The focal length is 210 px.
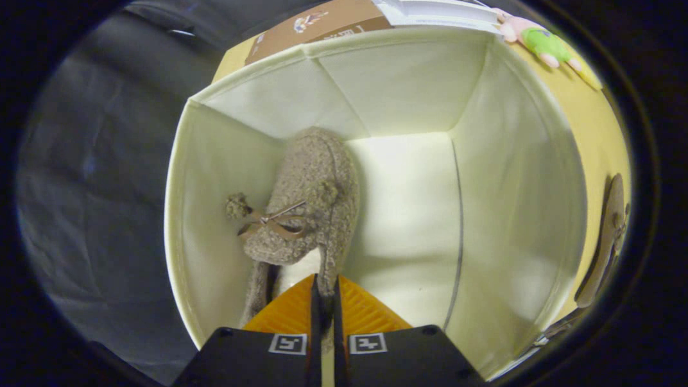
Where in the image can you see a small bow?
(273,221)

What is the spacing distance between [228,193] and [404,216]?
170 mm

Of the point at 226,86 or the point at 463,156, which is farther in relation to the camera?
the point at 463,156

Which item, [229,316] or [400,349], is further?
[229,316]

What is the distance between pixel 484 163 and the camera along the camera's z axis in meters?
0.135

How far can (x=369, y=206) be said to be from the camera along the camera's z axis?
229mm

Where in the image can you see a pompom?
[239, 205]

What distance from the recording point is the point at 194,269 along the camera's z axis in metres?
0.114

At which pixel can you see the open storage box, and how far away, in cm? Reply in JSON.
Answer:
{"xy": [215, 150], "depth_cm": 14.6}

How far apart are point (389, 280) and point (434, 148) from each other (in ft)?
0.553

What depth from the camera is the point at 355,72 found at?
11.6 centimetres

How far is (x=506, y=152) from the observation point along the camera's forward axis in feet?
0.326

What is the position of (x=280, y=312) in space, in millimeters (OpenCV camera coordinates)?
(-31, 70, 88)

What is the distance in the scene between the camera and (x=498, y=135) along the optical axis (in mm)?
105

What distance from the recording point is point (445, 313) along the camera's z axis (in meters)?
0.174

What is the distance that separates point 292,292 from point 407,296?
0.139 meters

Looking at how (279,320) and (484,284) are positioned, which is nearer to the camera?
(279,320)

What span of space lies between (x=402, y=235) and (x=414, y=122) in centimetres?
13.1

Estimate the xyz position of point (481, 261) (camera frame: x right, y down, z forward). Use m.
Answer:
(0.114, 0.063, 0.139)

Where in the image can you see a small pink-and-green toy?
(540, 42)

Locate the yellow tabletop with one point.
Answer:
[593,125]

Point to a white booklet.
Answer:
[427,0]

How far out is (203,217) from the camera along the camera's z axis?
0.131 metres
